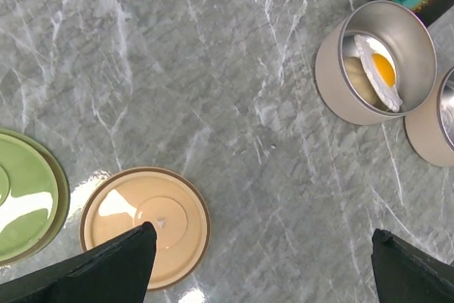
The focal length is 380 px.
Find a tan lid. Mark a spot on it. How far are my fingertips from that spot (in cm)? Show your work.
Where the fingertips would meet: at (262, 236), depth ≈ 14.9 cm
Tan lid: at (139, 196), depth ≈ 34.2 cm
Ahead = object depth - fingertip depth = 34.2 - 14.9 = 19.3 cm
Right of the fingertips ≈ -11.9 cm
Down from the fingertips ≈ -1.3 cm
Total distance = √(ahead² + right² + down²) = √(19.3² + (-11.9)² + (-1.3)²) = 22.7 cm
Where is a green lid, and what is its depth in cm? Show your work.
Location: (13, 184)
Edge pixels: (14, 136), (14, 257)
Size in pixels = 257 - 136 = 121 px
True size ≈ 9.9 cm
Depth = focal length × true size / size in pixels = 380 × 9.9 / 121 = 31.1 cm
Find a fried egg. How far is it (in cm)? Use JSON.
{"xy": [377, 60], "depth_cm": 38.6}
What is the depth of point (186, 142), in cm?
36.6
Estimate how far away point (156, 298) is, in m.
0.353
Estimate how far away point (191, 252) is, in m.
0.356
